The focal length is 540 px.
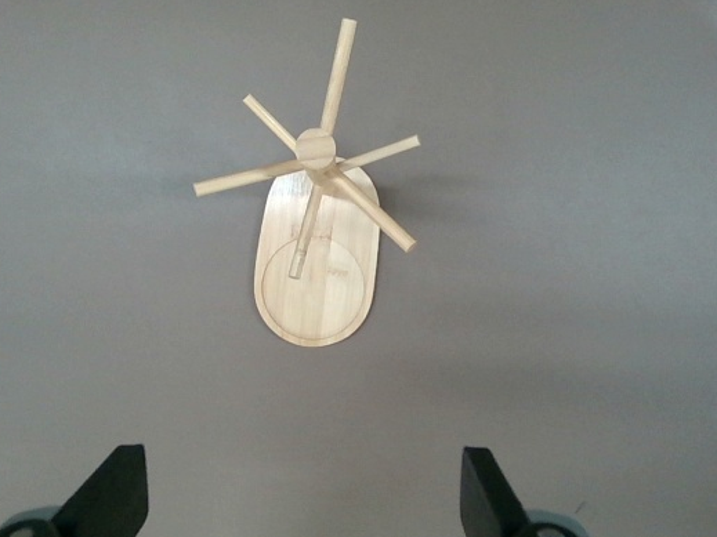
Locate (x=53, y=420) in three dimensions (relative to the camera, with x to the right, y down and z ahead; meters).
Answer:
(-0.370, 0.184, 0.627)

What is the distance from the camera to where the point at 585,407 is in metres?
0.65

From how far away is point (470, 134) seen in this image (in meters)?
0.62

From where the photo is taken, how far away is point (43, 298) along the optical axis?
0.61 m

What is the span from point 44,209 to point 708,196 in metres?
0.77

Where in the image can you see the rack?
[315,236]

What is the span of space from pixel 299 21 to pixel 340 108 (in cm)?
10.7

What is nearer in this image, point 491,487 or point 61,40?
point 491,487

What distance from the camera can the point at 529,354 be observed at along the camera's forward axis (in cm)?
64.2

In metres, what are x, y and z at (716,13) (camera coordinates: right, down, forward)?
(0.402, -0.288, 0.620)

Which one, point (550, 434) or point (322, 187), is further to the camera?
point (550, 434)

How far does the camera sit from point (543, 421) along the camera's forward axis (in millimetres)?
650

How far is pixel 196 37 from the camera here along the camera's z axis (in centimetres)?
59.9

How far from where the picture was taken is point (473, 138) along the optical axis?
62.0 centimetres

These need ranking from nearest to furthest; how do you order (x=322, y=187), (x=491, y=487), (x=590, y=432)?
(x=491, y=487), (x=322, y=187), (x=590, y=432)

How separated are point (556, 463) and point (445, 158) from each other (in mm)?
391

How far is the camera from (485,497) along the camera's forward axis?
126 mm

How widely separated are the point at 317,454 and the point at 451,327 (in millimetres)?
223
